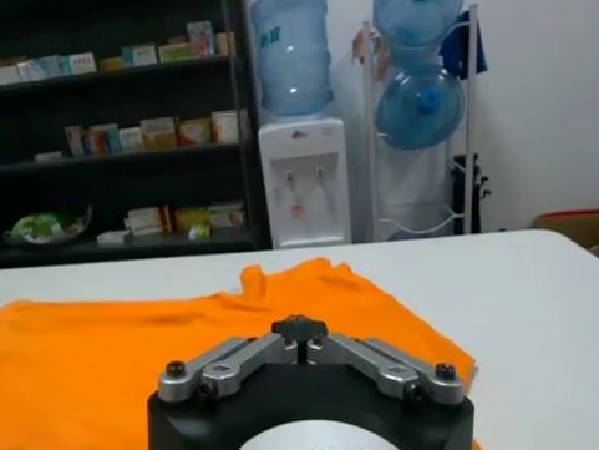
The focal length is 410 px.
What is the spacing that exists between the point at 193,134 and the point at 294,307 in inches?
55.19

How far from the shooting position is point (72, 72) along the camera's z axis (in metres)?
1.58

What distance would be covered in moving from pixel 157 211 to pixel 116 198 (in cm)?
24.6

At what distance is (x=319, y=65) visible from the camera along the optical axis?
1.44 meters

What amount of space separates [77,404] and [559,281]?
500 mm

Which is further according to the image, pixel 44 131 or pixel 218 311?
pixel 44 131

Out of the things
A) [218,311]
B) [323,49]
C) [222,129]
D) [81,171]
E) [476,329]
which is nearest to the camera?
[476,329]

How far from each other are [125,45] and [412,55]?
1.16 metres

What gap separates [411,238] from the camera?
1704mm

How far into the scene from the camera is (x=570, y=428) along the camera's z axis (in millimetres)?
283

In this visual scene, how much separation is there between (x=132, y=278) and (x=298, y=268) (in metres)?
0.24

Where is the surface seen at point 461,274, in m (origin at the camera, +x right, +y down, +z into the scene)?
(0.193, 0.060, 0.497)

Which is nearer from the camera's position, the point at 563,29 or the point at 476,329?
the point at 476,329

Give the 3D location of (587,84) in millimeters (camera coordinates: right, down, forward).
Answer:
(1137, -557, 1673)

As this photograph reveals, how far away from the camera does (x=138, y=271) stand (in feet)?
1.96

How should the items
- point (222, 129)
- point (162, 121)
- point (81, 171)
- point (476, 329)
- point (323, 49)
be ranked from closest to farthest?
point (476, 329) → point (323, 49) → point (222, 129) → point (162, 121) → point (81, 171)

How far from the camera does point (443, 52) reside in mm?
1416

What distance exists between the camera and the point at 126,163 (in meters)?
1.82

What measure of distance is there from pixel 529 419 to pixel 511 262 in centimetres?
25.6

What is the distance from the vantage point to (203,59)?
1.50m

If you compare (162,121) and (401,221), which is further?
(401,221)

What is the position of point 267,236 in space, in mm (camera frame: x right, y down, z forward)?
(-141, 48, 1749)

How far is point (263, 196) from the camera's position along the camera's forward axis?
1.77 metres
